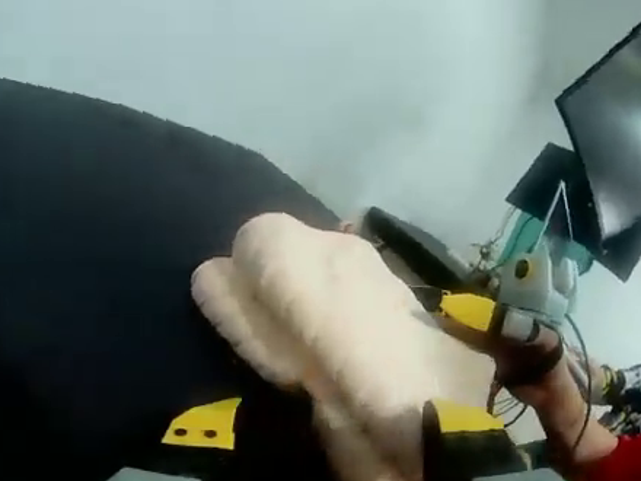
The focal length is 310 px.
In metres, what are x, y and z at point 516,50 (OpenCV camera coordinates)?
(0.999, -1.035, 1.152)

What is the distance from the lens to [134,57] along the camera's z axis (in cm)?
38.6

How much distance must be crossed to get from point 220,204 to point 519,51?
175.8 cm

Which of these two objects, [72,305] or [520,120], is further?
[520,120]

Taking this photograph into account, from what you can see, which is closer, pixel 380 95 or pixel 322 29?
pixel 322 29

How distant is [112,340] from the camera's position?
0.11m

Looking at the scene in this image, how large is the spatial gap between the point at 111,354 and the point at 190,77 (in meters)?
0.55

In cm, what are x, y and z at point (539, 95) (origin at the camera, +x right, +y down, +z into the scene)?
(163.4, -115.6, 172.5)

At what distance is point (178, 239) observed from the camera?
0.700ft

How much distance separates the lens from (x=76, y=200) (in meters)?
0.17

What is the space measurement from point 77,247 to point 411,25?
955 mm

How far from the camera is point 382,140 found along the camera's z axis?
101.4cm

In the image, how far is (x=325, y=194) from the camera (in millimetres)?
1017

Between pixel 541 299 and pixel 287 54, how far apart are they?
64.8 cm

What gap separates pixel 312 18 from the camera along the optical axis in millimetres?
551

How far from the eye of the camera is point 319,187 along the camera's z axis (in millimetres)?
972

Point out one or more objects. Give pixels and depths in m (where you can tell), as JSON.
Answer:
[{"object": "plain pale wall", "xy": [344, 48], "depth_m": 0.666}, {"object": "black table", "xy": [53, 296]}, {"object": "towel", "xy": [344, 354]}]

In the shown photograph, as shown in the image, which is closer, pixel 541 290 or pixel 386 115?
pixel 541 290
